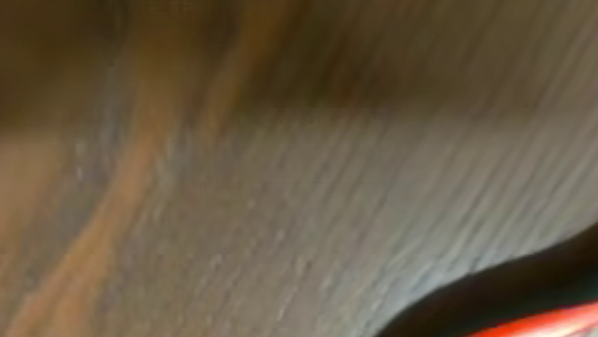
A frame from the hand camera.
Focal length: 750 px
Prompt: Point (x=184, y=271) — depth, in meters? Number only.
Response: 0.165

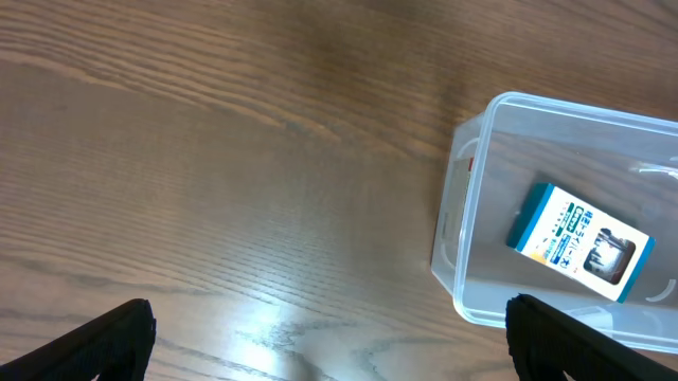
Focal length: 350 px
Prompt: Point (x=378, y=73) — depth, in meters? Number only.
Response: 0.358

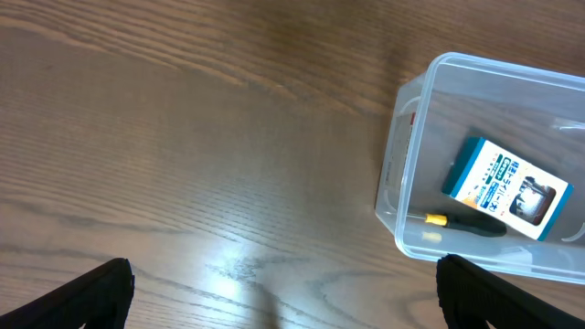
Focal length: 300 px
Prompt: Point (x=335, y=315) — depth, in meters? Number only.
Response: 0.368

